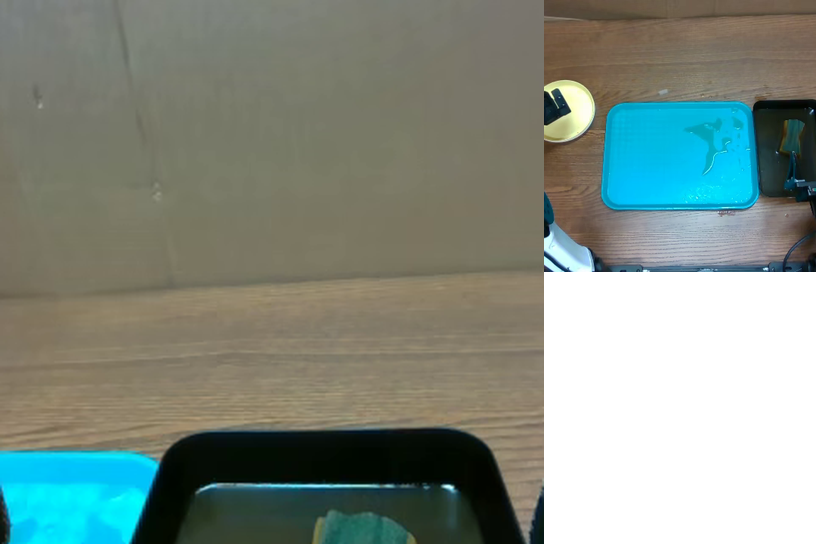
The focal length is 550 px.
Determine if the end effector, advanced 100 mm along its pointing direction, would still be short of the black tray at pixel (323, 458).
=> Yep.
sideways move needed to align with the black tray at pixel (323, 458)? Use mm.
=> 33 mm to the right.
